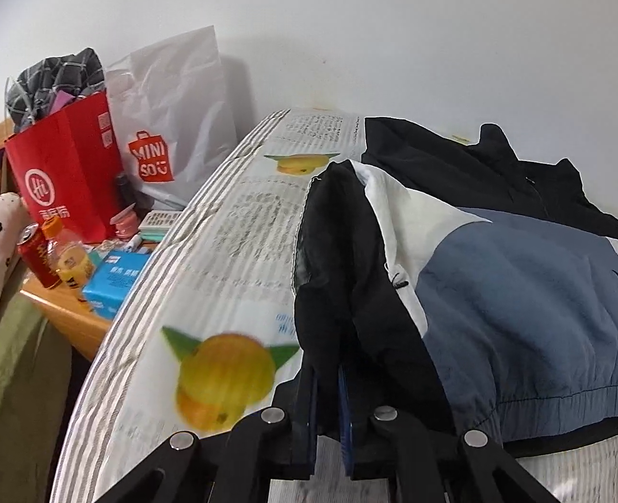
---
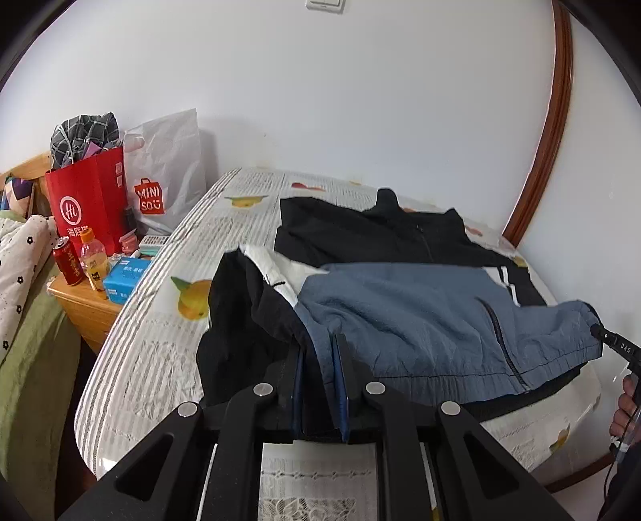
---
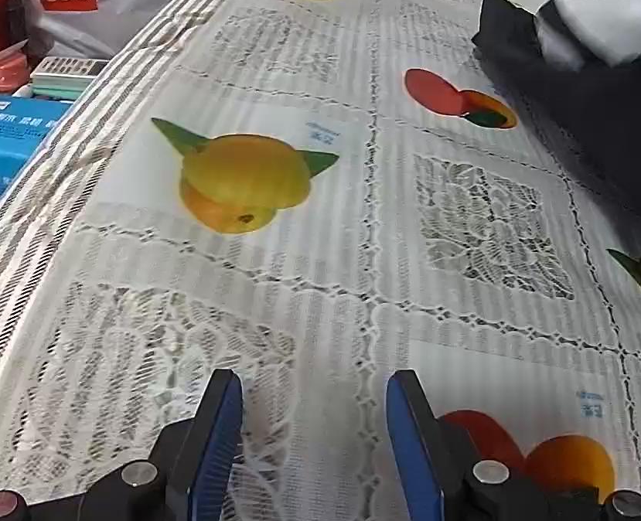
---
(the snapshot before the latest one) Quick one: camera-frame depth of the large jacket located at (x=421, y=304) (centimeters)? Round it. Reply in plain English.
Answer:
It's 22 cm away.
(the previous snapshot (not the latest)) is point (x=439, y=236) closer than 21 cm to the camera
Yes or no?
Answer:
No
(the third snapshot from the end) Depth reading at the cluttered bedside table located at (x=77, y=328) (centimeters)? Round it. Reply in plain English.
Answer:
Its depth is about 36 cm.
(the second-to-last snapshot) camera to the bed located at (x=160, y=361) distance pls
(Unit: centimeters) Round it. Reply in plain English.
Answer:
17 cm from the camera.
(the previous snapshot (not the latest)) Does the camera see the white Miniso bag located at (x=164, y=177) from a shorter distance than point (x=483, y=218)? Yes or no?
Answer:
Yes
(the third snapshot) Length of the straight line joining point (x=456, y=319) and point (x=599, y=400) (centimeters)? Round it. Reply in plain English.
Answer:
It's about 7 cm.
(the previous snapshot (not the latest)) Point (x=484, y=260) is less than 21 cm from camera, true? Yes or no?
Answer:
No
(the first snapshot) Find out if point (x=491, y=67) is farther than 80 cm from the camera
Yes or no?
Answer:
No
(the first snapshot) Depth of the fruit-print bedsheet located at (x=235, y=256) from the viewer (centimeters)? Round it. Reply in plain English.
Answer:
Maybe 20 cm.
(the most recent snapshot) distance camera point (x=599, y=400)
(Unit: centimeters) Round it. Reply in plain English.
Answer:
Looks like 15 cm.
